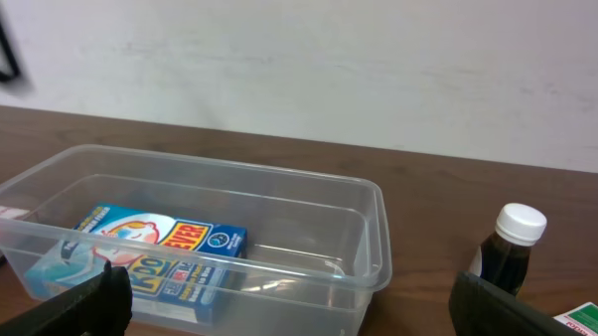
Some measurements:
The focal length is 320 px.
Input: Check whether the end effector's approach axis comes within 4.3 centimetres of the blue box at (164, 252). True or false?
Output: false
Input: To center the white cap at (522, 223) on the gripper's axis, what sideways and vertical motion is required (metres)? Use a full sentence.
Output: To center the white cap at (522, 223) on the tool axis, the gripper moves 0.172 metres to the right and 0.058 metres down.
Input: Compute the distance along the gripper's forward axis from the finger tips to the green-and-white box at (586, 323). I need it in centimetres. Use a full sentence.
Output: Along the tool axis, the green-and-white box at (586, 323) sits beyond the tool tip by 11.9 centimetres.
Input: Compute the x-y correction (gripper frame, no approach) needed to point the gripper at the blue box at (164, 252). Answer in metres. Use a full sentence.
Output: The sideways and vertical offset from the gripper's axis to the blue box at (164, 252) is 0.083 metres to the left and 0.061 metres down.
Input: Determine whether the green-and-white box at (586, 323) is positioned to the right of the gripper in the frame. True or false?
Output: true
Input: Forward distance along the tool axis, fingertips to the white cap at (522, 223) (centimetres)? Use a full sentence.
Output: The white cap at (522, 223) lies ahead of the gripper tips, along the gripper axis, by 13.2 centimetres.
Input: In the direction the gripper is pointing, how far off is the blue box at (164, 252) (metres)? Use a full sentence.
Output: In the pointing direction, the distance still to close between the jaws and the blue box at (164, 252) is 0.098 metres.
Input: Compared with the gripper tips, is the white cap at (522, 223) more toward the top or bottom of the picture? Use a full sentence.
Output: The white cap at (522, 223) is nearer the top of the picture than the gripper tips.
